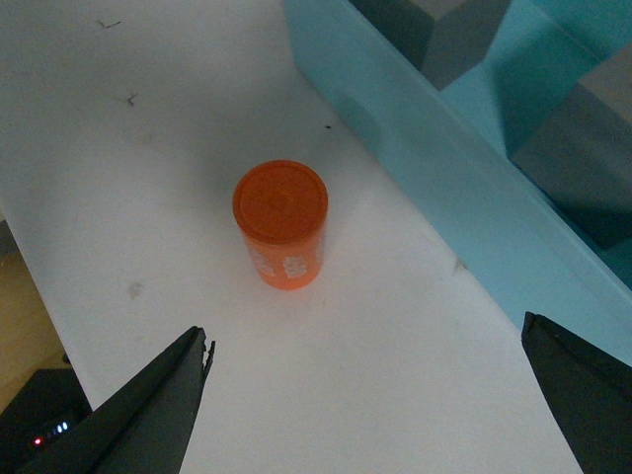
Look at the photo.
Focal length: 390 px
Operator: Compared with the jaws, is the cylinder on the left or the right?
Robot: Left
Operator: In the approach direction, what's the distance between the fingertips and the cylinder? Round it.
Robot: Roughly 9 cm
